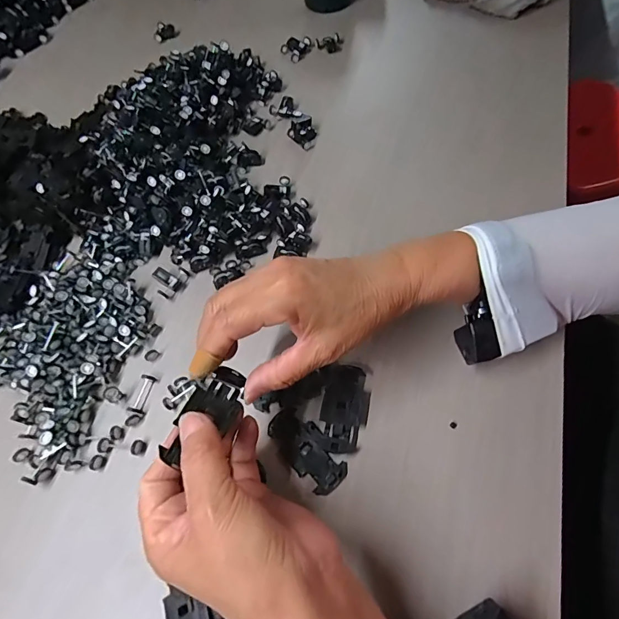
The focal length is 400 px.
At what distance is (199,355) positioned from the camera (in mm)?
249

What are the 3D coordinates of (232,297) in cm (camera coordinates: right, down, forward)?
(-4.5, -0.8, 24.8)

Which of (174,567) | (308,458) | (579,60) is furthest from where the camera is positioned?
(579,60)

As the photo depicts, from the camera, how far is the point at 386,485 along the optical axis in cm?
28.8

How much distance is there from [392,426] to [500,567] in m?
0.110

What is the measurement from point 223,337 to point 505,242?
0.193 m

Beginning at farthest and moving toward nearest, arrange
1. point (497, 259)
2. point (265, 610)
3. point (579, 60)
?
point (579, 60), point (497, 259), point (265, 610)

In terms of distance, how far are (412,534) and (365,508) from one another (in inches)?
1.40

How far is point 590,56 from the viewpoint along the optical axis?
0.785 metres

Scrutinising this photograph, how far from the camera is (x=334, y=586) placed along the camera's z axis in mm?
204

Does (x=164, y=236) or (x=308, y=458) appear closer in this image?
(x=308, y=458)

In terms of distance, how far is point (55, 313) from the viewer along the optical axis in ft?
1.169

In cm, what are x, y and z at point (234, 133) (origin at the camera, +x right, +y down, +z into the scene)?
(-8.3, -20.4, 46.6)

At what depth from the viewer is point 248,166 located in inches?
17.25

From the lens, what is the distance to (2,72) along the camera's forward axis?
1.949 ft

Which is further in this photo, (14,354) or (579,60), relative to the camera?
(579,60)

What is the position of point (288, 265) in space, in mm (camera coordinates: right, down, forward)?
(-11, -26, 239)

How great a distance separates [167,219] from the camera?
39.3cm

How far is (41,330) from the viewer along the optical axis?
0.356m

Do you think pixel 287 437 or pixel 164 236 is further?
pixel 164 236

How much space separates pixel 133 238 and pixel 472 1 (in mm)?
526

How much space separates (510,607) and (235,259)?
0.333 meters

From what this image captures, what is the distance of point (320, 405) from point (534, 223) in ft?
0.704
